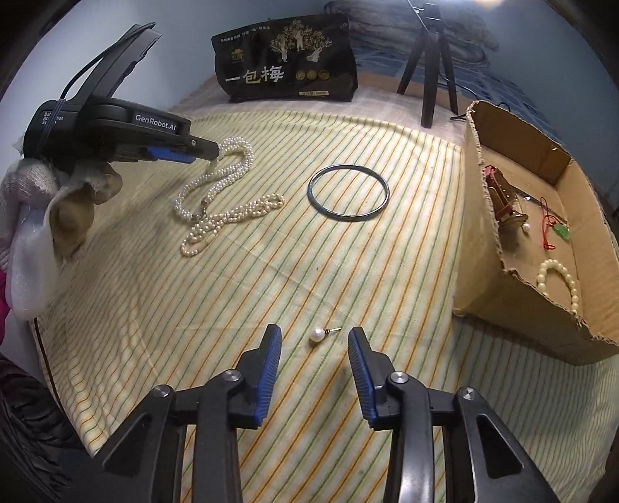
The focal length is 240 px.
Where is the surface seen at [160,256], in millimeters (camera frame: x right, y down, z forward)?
(-135, -11, 182)

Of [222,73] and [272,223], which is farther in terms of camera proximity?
[222,73]

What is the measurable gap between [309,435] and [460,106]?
513 mm

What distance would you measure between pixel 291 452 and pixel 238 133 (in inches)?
13.00

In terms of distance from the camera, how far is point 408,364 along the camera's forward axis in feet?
0.407

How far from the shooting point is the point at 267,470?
101 millimetres

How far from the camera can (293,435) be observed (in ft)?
0.366

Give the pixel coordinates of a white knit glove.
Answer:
(46,199)

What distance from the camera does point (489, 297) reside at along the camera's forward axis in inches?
3.75

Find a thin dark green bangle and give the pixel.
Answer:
(347, 193)

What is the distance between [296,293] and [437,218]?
0.126m

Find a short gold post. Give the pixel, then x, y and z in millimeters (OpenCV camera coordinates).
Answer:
(320,332), at (5, 37, 136)

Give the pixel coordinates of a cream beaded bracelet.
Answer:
(560, 283)

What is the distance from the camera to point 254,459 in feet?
0.344

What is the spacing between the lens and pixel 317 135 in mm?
239

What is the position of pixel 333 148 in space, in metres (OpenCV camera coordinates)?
(0.022, -0.125, 0.224)

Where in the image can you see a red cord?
[546, 223]

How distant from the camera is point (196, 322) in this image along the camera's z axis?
150 millimetres

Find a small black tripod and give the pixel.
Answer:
(429,65)

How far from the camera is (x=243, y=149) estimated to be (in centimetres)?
23.9

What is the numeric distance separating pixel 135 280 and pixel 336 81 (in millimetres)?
362

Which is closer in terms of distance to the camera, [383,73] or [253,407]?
[253,407]
